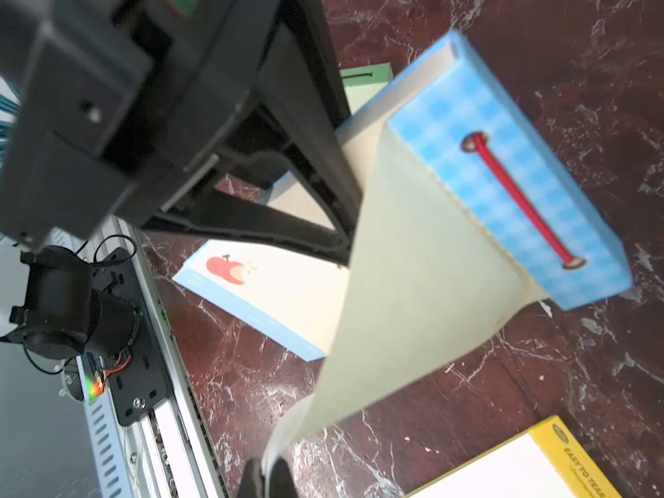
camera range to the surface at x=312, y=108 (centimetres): 9.1
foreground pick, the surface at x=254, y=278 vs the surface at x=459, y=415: surface at x=254, y=278
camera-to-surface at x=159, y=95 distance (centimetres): 5.9
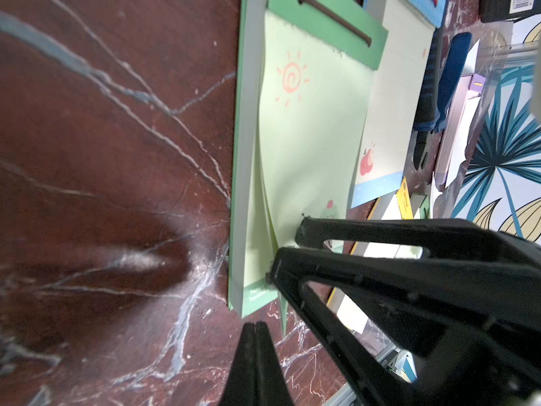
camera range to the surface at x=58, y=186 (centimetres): 6.2
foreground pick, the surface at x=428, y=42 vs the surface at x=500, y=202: surface at x=428, y=42
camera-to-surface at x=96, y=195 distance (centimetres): 7.0
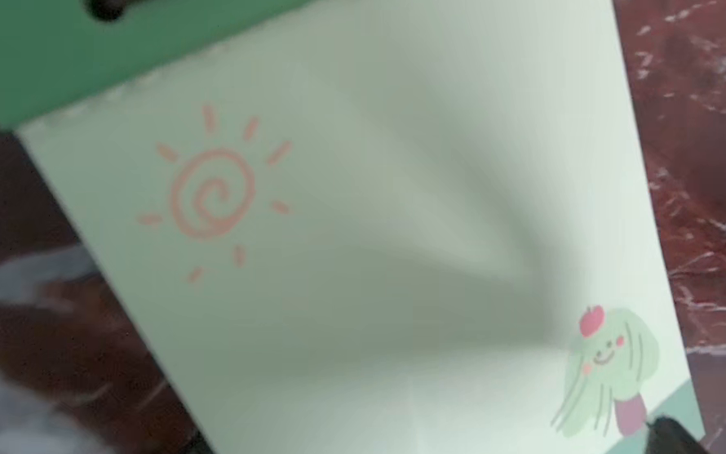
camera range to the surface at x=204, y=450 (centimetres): 9.3
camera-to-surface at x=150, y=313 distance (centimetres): 8.0
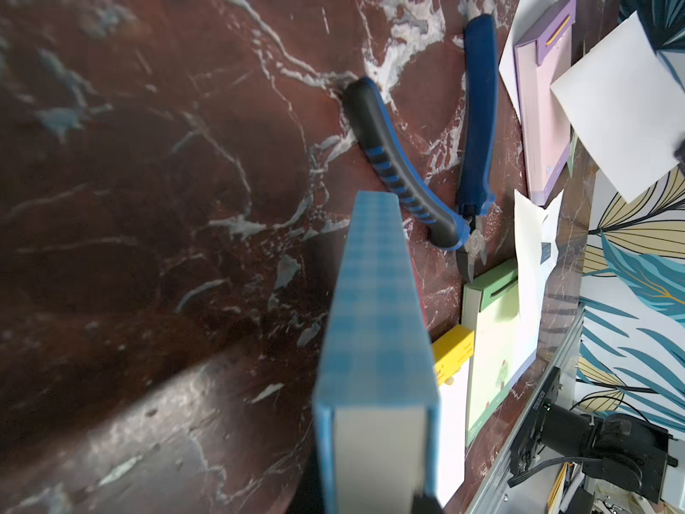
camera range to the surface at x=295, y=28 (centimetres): 10.8
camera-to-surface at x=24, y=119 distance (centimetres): 7.2
